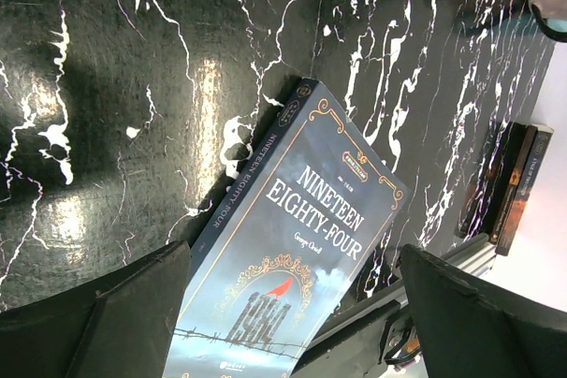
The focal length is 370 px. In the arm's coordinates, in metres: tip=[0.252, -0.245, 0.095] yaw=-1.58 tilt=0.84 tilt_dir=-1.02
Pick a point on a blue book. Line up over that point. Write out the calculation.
Blue book: pixel (292, 234)
Going straight down, the gripper lands at: (193, 185)
Error right in the image ~ 0.059 m
Error up in the image ~ -0.047 m
Image right, in the arm's axes = (cos(yaw), sin(yaw)) = (cos(-1.58), sin(-1.58)) = (-0.009, -1.000)
Image up, in the arm's axes = (-sin(yaw), cos(yaw)) = (1.000, -0.009)
Move = error right * image right + error up * image up = 0.059 * (-0.009, -1.000) + (-0.047) * (1.000, -0.009) = (-0.048, -0.059) m
Target = tip + move = (0.252, -0.245) + (-0.048, -0.059) = (0.204, -0.304) m
Distance to move = sqrt((-0.048)**2 + (-0.059)**2) = 0.076 m
Lined up before moving (within 0.02 m)? 0.076 >= 0.02, so no
